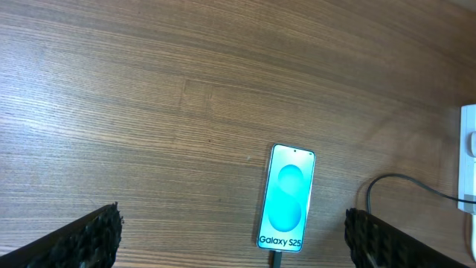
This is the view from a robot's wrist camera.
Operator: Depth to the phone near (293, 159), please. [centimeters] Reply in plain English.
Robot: Around 35.1cm.
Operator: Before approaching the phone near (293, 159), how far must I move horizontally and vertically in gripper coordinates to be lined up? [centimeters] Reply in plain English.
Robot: Move 8.0cm to the right and 11.5cm down.
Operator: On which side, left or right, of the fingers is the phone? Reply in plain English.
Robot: Right, as far as I can tell.
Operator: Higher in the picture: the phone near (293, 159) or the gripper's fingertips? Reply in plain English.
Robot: In the picture, the phone near (293, 159) appears higher than the gripper's fingertips.
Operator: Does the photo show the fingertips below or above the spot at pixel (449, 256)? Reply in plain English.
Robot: In the photo, the fingertips are above the spot at pixel (449, 256).
